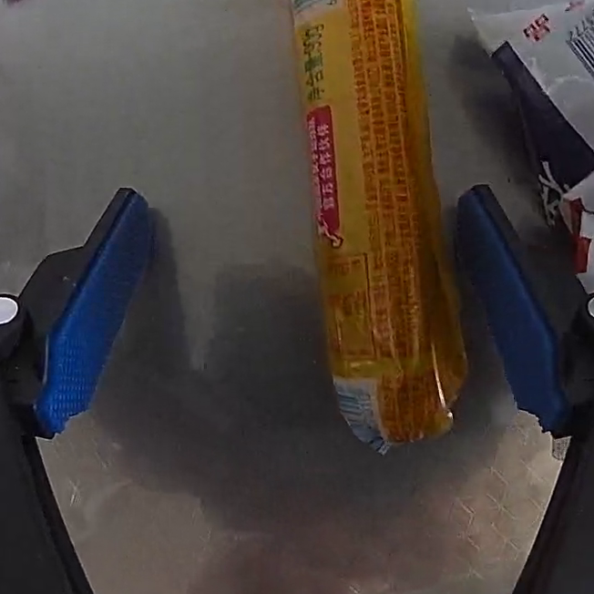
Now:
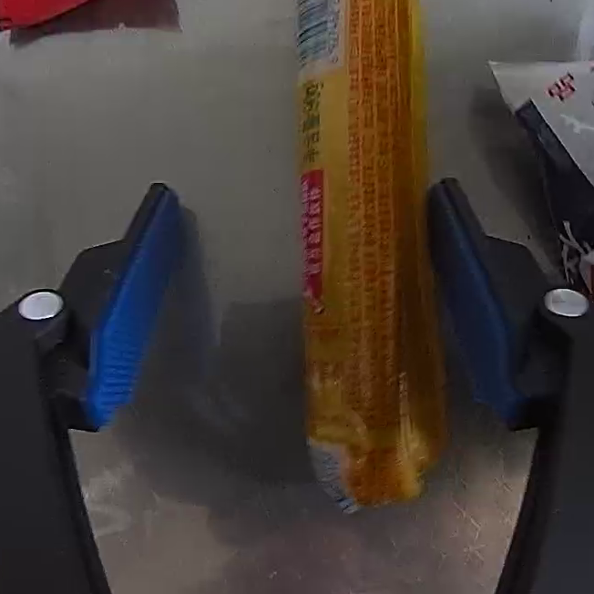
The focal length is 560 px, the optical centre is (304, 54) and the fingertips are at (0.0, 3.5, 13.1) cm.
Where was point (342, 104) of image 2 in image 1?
[343, 42]
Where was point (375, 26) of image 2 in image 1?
out of view
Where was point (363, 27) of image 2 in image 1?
out of view
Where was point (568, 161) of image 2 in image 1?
[545, 100]
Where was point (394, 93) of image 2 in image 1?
[394, 29]
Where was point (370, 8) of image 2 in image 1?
out of view
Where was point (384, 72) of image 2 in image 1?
[383, 10]
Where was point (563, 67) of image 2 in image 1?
[538, 10]
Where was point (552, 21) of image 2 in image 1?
out of view
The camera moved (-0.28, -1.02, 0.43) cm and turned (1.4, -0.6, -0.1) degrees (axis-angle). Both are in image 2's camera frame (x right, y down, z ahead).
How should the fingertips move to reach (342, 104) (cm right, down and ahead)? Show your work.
Same point in image 1: (343, 42)
Lens distortion: small
With the camera's turn undone = (343, 42) rotated by (-1.4, 0.6, 0.1) degrees = (349, 56)
Disparity in y = 56 - 104 = -48 px
Pixels from centre = 56 - 54 = 2 px
Depth = (focal length × move down - pixels from centre × move ahead) / disparity = (560 × (-1.02) - 2 × 0.43) / (-48) = (-571.2 - 0.86) / (-48) = -572.06 / (-48) = 11.9 cm
Right of the camera = (x - centre x) × depth / focal length = (342 - 304) × 11.9 / 560 = 0.8 cm
Down from the camera = (y - centre y) × depth / focal length = (104 - 54) × 11.9 / 560 = 1.1 cm
Offset = (right, down, depth) - fingertips = (0.8, 1.1, 11.9) - (0.0, 3.5, 13.1) = (0.8, -2.4, -1.2) cm
Would the fingertips close on that exact spot? no
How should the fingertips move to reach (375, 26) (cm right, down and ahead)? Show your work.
Same point in image 1: out of view, so can't triangulate
Depth ≈ 12.2 cm
Right of the camera = (x - centre x) × depth / focal length = (375 - 304) × 12.2 / 560 = 1.5 cm
Down from the camera = (y - centre y) × depth / focal length = (26 - 54) × 12.2 / 560 = -0.6 cm
Offset = (right, down, depth) - fingertips = (1.5, -0.6, 12.2) - (0.0, 3.5, 13.1) = (1.5, -4.1, -0.9) cm
Would the fingertips close on that exact spot? no
